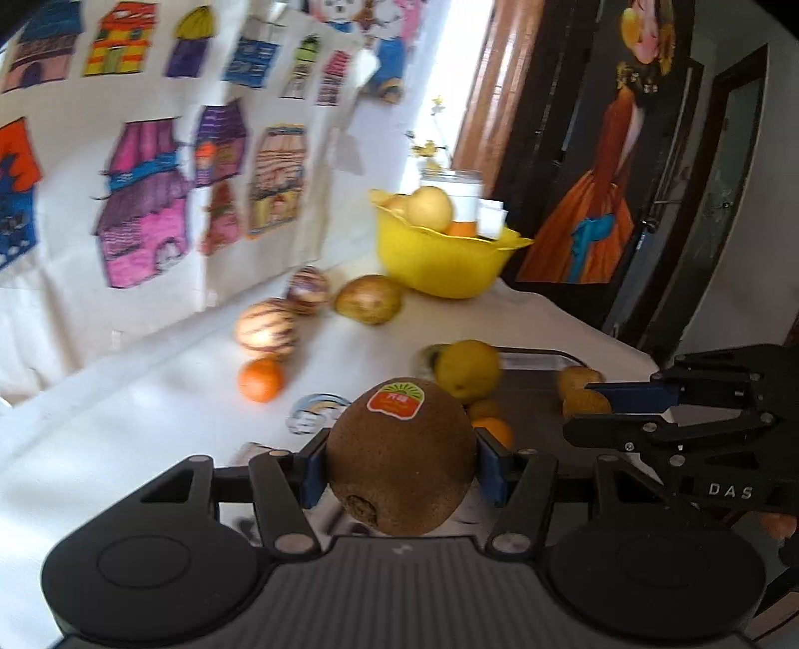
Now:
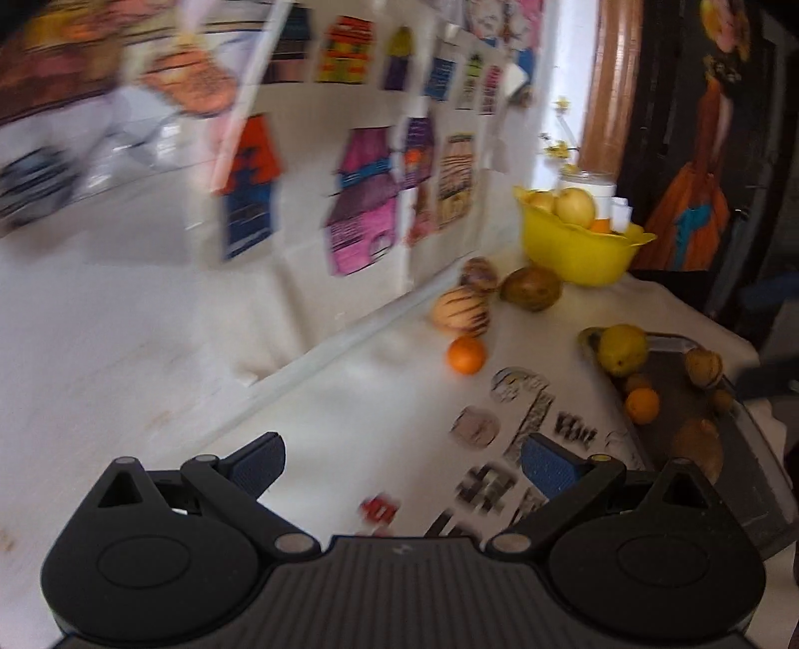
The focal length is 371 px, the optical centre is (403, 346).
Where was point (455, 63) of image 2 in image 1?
[279, 45]
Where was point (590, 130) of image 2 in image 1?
[467, 129]
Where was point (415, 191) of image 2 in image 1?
[211, 190]
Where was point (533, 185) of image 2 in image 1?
[399, 189]
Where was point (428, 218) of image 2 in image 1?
[235, 222]
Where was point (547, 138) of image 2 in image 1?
[413, 136]
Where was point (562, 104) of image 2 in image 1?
[438, 101]
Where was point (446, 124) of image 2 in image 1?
[264, 114]
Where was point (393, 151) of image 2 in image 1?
[181, 145]
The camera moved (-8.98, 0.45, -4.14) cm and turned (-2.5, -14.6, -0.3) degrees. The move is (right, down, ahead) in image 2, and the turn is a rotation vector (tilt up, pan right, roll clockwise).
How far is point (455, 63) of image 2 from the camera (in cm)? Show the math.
In image 1: (279, 45)
Lens distortion: too large to triangulate
Depth by eye ≈ 26.0 cm
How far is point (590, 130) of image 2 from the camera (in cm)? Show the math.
In image 1: (467, 129)
Lens distortion: too large to triangulate
Depth by eye ≈ 48.2 cm
